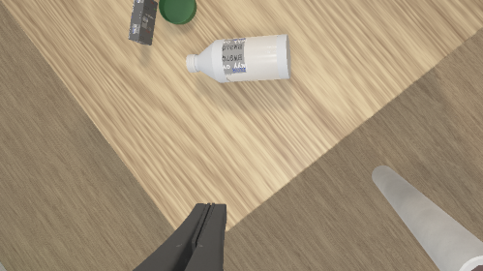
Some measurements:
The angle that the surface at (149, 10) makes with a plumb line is 0°.
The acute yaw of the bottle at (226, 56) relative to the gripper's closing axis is 3°.
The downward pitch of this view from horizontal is 75°.
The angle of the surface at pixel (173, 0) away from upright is 89°.
